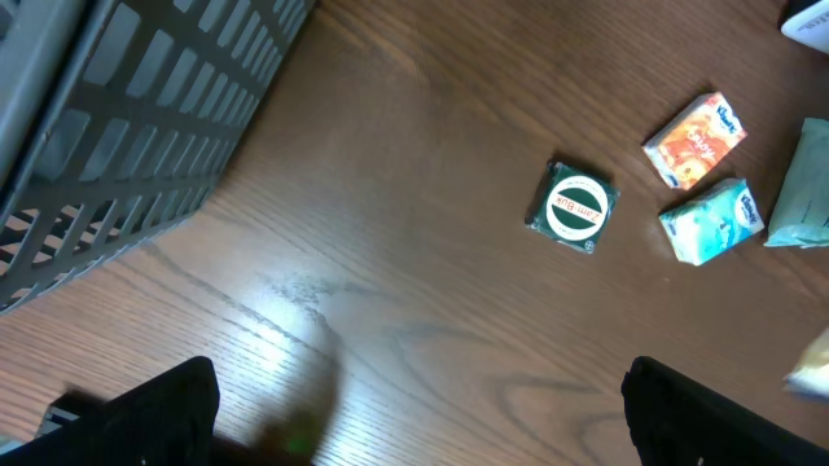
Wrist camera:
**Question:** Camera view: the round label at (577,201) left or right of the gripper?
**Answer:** Should be right.

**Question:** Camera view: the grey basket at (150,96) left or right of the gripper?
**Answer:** Should be left.

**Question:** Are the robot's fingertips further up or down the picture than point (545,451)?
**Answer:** The robot's fingertips are further up in the picture.

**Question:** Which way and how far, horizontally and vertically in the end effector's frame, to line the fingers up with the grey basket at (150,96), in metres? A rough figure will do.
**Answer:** Move the gripper 0.11 metres to the left and 0.05 metres up.

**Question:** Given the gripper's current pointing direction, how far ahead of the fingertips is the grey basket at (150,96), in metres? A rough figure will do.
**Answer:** About 0.11 metres, forward only.

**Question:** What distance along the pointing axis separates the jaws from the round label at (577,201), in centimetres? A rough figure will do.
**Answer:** That'd be 27 centimetres.

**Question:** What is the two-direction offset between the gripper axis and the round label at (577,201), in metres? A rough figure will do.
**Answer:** The sideways and vertical offset from the gripper's axis to the round label at (577,201) is 0.14 metres to the right and 0.06 metres down.

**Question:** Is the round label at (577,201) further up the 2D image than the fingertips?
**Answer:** Yes.

